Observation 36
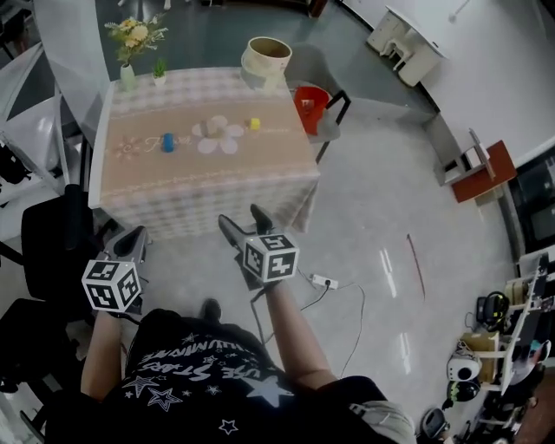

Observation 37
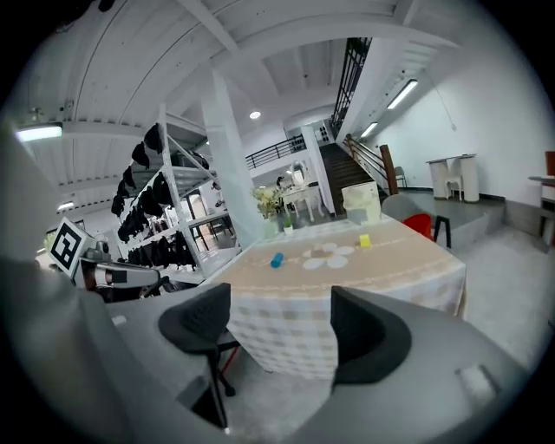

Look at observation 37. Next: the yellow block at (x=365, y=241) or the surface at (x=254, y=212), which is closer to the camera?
Should be the yellow block at (x=365, y=241).
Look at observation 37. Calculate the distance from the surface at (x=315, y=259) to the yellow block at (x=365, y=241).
Best guess: 17.6 centimeters.
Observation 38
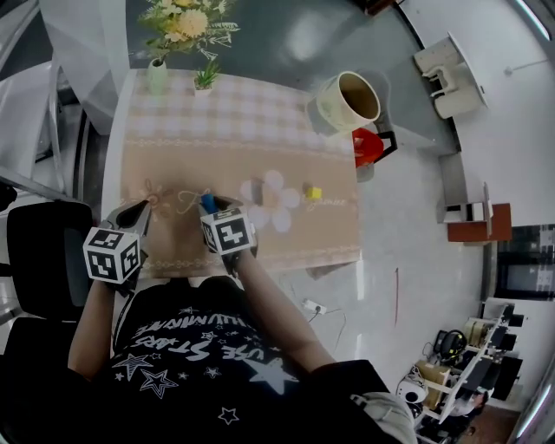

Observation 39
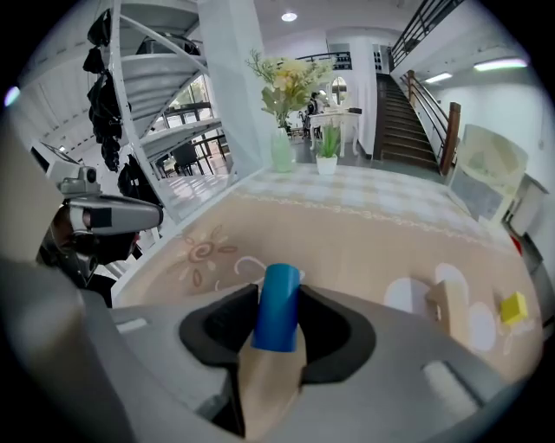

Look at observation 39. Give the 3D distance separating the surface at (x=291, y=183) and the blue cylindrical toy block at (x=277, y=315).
Estimated: 28.8 centimeters.
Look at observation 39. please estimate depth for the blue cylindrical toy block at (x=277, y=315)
Depth: 8.2 centimeters.
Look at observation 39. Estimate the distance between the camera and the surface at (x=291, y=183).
31.7 centimeters, roughly.
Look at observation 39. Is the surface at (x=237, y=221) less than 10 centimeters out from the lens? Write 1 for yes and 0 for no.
0
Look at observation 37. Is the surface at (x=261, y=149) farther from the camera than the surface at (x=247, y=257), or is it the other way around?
The surface at (x=261, y=149) sits farther back.
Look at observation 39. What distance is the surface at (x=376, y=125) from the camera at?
Its depth is about 149.6 centimeters.
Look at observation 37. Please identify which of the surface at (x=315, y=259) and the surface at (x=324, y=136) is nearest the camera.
Closer: the surface at (x=315, y=259)
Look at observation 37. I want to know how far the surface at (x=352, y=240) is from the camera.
Maybe 46.1 centimeters.
